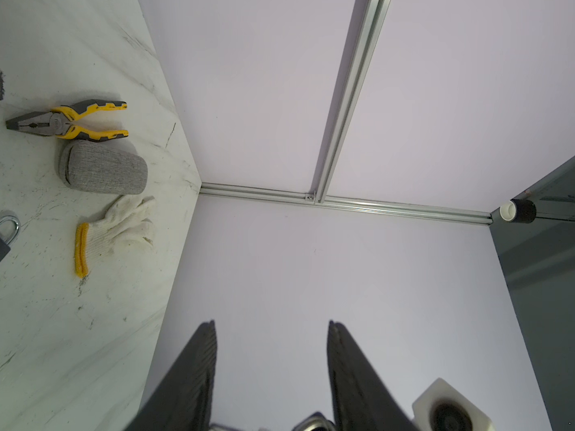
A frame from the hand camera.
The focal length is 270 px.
Bucketing x into two bins where bin 0 is the left half, which does the grey pouch near (x=104, y=174) fall in, column 1 or column 0?
A. column 1
B. column 0
B. column 0

For 'the gripper does not have the grey pouch near (x=104, y=174) on its ___ side' to be inaccurate in the camera view, which word goes in the blank, right or left?
A. right
B. left
B. left

